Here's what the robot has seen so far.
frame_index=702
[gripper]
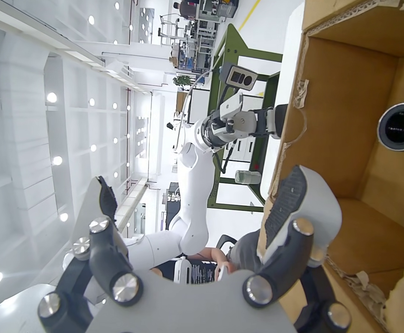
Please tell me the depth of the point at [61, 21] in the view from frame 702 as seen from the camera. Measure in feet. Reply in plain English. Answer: Its depth is about 11 feet.
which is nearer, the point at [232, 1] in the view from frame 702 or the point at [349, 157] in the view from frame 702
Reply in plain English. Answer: The point at [349, 157] in the view from frame 702, it seems.
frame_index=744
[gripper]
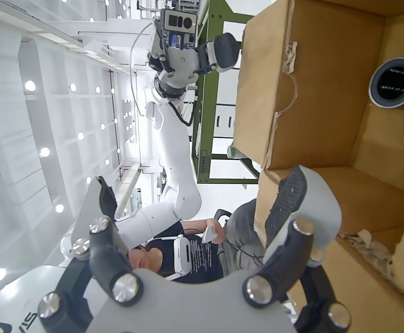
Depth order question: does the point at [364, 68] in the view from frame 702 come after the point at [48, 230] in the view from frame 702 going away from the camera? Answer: no
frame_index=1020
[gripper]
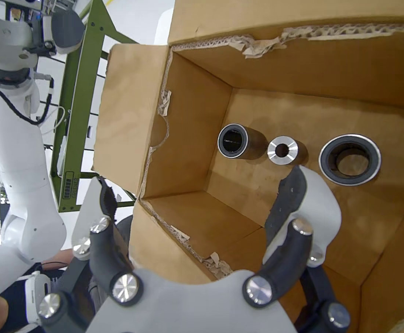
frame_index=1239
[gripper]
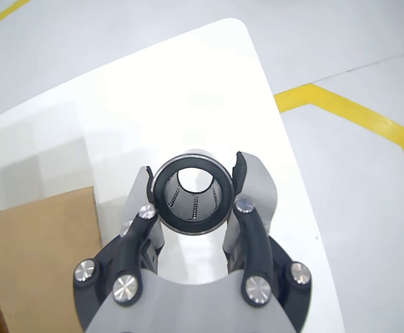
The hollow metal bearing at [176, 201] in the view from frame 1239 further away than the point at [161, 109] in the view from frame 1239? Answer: no
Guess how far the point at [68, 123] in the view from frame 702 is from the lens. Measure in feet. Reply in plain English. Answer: The depth is 14 feet.
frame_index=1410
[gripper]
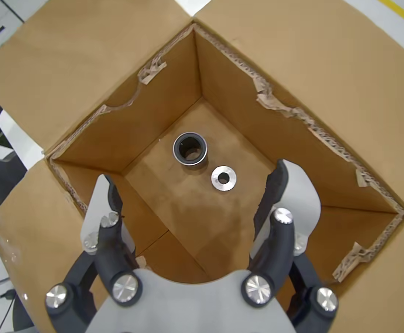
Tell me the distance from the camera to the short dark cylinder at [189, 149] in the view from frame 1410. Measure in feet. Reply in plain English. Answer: Approximately 1 foot.
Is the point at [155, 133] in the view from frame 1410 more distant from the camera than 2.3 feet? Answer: no
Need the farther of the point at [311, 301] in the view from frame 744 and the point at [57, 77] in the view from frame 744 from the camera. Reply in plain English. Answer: That would be the point at [57, 77] in the view from frame 744.
